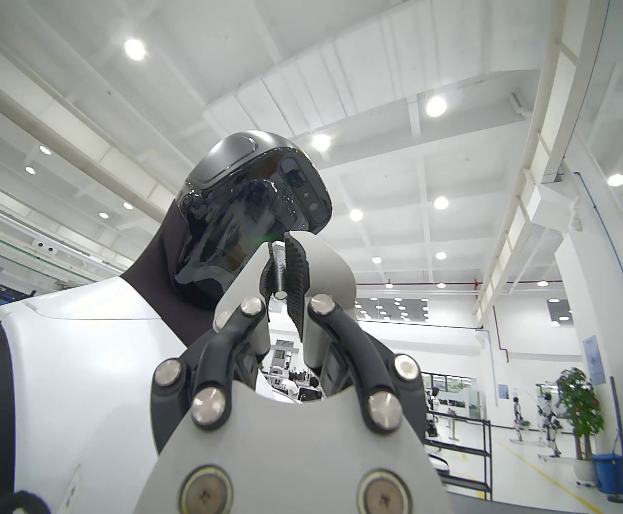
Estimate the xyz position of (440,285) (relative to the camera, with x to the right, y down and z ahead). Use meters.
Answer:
(4.286, 1.123, 7.020)

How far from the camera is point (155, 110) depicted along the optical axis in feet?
15.113

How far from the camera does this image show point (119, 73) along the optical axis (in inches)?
157.75

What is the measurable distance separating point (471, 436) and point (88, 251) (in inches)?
411.26

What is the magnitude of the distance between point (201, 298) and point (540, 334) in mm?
8375

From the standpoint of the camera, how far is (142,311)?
0.209 meters

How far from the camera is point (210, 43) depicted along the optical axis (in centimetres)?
361.7

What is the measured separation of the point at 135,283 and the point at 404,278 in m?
7.960

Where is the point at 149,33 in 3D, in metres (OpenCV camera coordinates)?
(-2.379, -3.405, 3.462)

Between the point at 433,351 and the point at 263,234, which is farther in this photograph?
the point at 433,351

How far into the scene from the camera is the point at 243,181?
260 mm

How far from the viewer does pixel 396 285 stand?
295.22 inches

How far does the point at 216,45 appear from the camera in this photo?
3645 mm

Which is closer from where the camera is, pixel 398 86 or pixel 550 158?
pixel 550 158

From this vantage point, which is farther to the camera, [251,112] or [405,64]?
[251,112]

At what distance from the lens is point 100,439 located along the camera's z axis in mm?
123

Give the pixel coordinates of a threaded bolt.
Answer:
(279, 275)

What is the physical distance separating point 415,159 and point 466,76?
1522 mm
